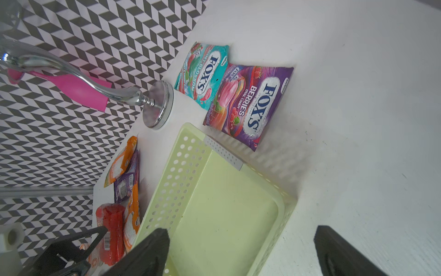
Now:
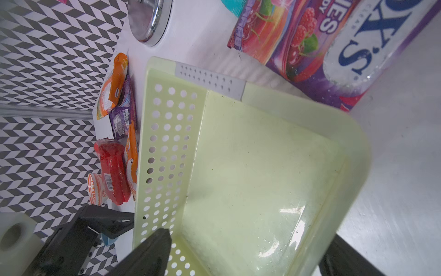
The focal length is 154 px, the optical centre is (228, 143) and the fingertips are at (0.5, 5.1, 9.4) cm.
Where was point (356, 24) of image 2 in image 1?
[250, 111]
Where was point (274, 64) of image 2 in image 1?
[224, 130]
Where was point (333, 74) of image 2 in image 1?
[247, 131]
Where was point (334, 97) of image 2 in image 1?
[250, 140]
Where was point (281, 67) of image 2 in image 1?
[227, 131]
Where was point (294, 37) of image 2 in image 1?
[230, 118]
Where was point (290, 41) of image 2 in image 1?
[229, 120]
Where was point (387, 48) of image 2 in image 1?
[262, 119]
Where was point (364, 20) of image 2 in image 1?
[252, 110]
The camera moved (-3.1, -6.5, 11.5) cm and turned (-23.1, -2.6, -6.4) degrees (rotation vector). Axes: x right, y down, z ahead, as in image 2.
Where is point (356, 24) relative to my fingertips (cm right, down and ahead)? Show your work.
In image 1: (250, 111)
Lens distortion: small
Corrected for the turn = (250, 111) rotated by (23.1, 2.6, 6.4) degrees = (270, 39)
Shift in x = 270 − 356 = -86 px
Pixels from centre = 270 − 228 = 42 px
Depth = (focal length × move right − pixels from centre × move ahead) / shift = (154 × (-3.1) − 42 × 11.5) / (-86) = (-477.4 − 483) / (-86) = -960.4 / (-86) = 11.2 cm
Right of the camera ≈ 9.2 cm
Down from the camera ≈ -8.2 cm
From the fingertips = (right, down, depth) − fingertips = (9.2, -8.2, 11.2) − (0.5, 5.1, 9.4) = (8.7, -13.3, 1.8) cm
Between the fingers? no
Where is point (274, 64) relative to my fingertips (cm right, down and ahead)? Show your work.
In image 1: (224, 130)
Lens distortion: small
Corrected for the turn = (224, 130) rotated by (23.1, 2.6, 6.4) degrees = (236, 61)
Shift in x = 236 − 274 = -38 px
Pixels from centre = 236 − 228 = 8 px
Depth = (focal length × move right − pixels from centre × move ahead) / shift = (154 × (-3.1) − 8 × 11.5) / (-38) = (-477.4 − 92) / (-38) = -569.4 / (-38) = 15.0 cm
Right of the camera ≈ 4.4 cm
Down from the camera ≈ -7.2 cm
From the fingertips = (right, down, depth) − fingertips = (4.4, -7.2, 15.0) − (0.5, 5.1, 9.4) = (3.9, -12.3, 5.6) cm
Between the fingers? no
